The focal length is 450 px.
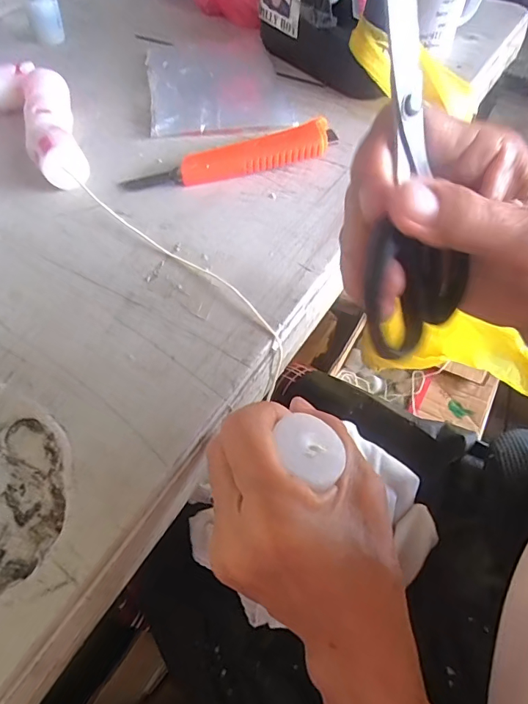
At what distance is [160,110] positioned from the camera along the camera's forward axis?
42.8cm

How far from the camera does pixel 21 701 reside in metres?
0.196

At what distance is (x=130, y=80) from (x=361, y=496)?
0.492 m

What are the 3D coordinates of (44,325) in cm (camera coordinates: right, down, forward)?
(-14.0, -1.7, 28.3)

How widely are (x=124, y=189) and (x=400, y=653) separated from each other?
35.6 centimetres

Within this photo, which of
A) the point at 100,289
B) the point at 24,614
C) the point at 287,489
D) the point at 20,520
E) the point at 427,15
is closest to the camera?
the point at 287,489

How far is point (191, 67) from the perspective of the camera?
0.485 metres

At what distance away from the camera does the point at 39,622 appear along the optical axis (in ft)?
0.650

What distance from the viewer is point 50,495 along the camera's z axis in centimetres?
23.2

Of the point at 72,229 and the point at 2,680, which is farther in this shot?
the point at 72,229

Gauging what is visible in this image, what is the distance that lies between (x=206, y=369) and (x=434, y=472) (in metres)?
0.241

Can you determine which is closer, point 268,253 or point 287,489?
point 287,489

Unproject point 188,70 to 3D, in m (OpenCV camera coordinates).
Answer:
(-0.081, -0.305, 0.482)

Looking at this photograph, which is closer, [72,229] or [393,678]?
[393,678]

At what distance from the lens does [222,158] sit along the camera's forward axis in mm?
361

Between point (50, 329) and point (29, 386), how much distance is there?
4.1cm

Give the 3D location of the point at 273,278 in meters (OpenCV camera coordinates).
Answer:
(0.006, -0.052, 0.312)

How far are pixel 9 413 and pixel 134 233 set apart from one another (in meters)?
0.154

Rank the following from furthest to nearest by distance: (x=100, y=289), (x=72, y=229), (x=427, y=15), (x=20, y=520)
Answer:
1. (x=427, y=15)
2. (x=72, y=229)
3. (x=100, y=289)
4. (x=20, y=520)

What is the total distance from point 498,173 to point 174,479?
0.206 m

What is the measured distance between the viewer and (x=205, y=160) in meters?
0.359

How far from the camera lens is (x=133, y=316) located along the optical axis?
0.946 feet

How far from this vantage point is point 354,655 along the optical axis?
0.584ft
